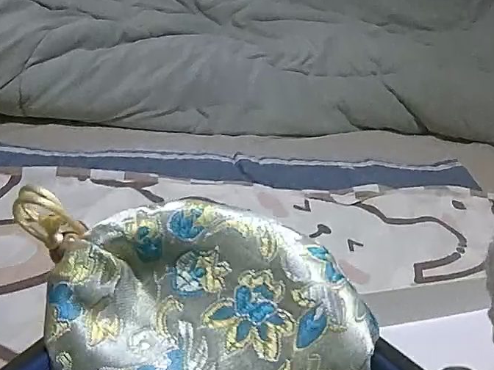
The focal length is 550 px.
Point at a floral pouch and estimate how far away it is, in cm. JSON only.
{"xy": [207, 342], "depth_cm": 12.3}
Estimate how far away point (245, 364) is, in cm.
12.1
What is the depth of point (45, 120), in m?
0.779
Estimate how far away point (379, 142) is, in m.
0.926
